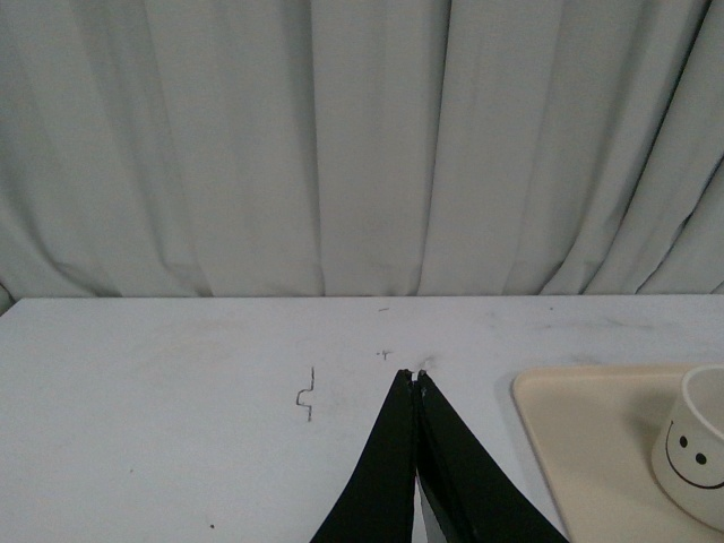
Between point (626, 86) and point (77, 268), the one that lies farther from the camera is point (77, 268).
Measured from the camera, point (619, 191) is 19.3 inches away.
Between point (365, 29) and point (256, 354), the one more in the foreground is point (365, 29).
